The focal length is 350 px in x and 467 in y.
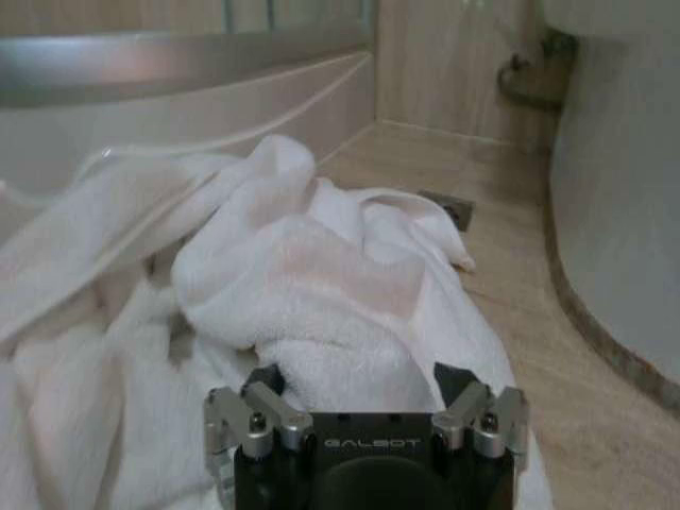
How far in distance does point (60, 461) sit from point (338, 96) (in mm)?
684

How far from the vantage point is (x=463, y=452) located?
125 mm

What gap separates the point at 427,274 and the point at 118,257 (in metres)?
0.242

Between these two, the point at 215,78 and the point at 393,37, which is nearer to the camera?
the point at 215,78

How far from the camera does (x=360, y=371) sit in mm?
196

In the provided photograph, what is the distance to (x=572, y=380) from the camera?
0.317 meters

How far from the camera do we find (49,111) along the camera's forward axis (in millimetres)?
412

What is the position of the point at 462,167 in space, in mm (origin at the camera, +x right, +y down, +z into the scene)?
(235, -138, 686)

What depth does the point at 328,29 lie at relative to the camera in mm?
698

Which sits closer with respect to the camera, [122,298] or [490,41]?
[122,298]

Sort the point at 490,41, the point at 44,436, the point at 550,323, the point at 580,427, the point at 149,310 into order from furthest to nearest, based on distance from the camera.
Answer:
the point at 490,41 > the point at 550,323 > the point at 580,427 > the point at 149,310 > the point at 44,436

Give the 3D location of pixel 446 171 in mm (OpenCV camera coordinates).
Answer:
(198, -128, 668)

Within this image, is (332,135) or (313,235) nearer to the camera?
(313,235)

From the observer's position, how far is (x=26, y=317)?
0.205 meters

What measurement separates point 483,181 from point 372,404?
0.541m

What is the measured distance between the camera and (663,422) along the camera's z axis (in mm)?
288

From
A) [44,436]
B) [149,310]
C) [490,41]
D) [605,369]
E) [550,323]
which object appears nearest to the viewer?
[44,436]

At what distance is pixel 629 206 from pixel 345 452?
0.313 metres

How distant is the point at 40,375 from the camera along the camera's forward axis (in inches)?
7.53

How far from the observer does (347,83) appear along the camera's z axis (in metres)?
0.779

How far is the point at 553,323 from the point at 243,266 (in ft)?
1.072

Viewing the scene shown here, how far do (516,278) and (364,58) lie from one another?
0.589 metres

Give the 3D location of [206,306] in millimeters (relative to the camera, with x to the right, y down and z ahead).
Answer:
(-97, 25, 241)
